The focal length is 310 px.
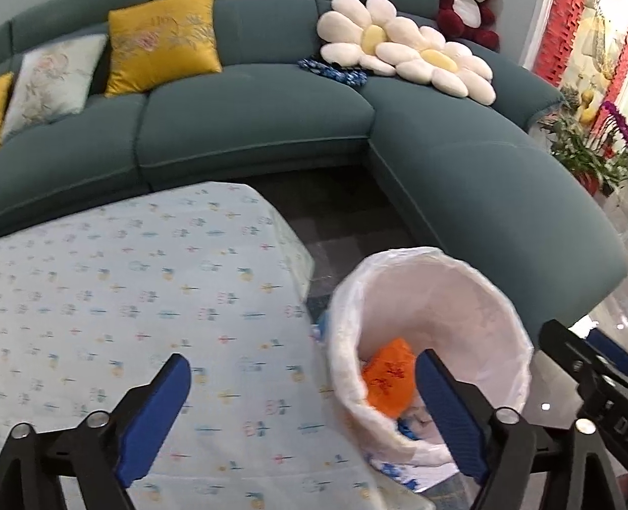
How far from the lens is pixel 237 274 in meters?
0.368

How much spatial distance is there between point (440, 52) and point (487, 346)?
1302 mm

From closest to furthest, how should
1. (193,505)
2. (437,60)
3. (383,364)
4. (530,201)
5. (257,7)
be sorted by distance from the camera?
(193,505)
(383,364)
(530,201)
(257,7)
(437,60)

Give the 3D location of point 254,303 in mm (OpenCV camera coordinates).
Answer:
(-68, 55, 345)

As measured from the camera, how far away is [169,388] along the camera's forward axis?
90 millimetres

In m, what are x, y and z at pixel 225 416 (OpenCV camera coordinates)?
(-0.083, 0.154, 0.260)

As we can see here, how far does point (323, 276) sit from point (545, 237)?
63.0cm

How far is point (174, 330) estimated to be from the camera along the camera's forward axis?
0.310m

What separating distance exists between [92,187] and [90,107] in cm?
34.9

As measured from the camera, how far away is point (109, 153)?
0.674 m

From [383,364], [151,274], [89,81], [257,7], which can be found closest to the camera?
[151,274]

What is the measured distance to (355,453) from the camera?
0.812 feet

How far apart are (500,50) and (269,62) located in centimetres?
129.0

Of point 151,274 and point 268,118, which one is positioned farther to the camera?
point 268,118

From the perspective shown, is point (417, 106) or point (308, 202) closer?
point (417, 106)

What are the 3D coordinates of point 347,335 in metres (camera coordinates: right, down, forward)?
(0.033, 0.078, 0.295)

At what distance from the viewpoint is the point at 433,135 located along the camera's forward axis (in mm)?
759

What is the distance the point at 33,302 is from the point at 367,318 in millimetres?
481

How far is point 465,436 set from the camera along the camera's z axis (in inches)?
2.84

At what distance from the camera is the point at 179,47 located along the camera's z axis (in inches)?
32.51

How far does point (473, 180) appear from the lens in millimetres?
638

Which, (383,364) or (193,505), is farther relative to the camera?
(383,364)

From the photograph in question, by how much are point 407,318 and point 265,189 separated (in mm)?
828
